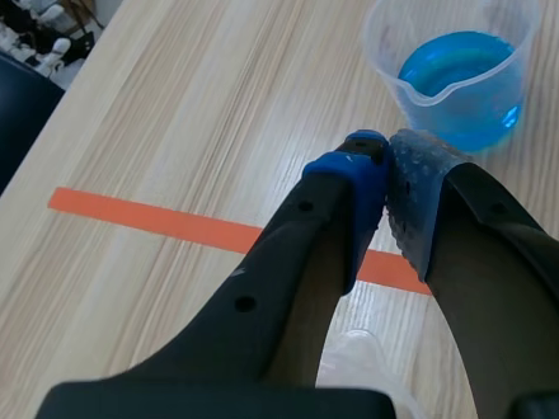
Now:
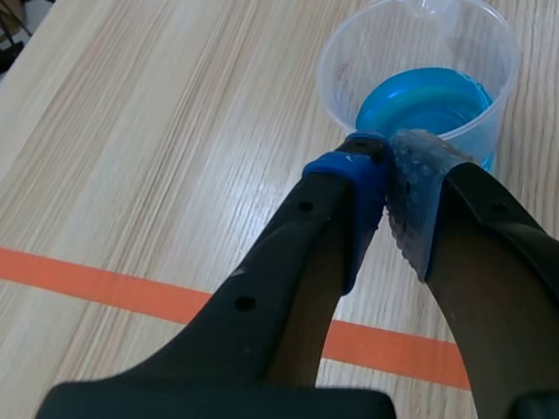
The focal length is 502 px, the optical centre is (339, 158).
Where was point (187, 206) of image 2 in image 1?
[249, 157]
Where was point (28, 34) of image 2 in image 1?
[98, 25]
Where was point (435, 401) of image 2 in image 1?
hidden
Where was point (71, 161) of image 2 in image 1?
[149, 122]
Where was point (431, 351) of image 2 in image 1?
hidden
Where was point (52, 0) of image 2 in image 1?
out of view
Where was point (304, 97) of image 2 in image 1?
[352, 63]
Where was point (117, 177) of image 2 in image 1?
[188, 134]
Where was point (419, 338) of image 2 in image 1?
hidden
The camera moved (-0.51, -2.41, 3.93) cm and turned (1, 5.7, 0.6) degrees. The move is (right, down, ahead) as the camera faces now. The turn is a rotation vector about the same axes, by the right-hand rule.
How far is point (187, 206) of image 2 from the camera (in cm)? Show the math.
Match in image 1: (249, 157)
Lens distortion: small
Without the rotation = (249, 157) rotated by (-1, -5.7, -0.6) degrees = (196, 167)
Parallax in y = 167 - 206 = -39 px
Pixels from centre = 167 - 158 = 9 px
Depth = (focal length * move down - pixels from centre * move ahead) / parallax = (502 * (-2.41) - 9 * 3.93) / (-39) = (-1209.82 - 35.37) / (-39) = -1245.19 / (-39) = 31.9 cm
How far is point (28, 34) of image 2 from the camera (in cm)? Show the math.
Match in image 1: (98, 25)
Lens distortion: small
Without the rotation = (98, 25) rotated by (-1, -5.7, -0.6) degrees = (33, 30)
Parallax in x = 33 - 28 = 5 px, too small to triangulate
Estimated depth ~ 174.7 cm
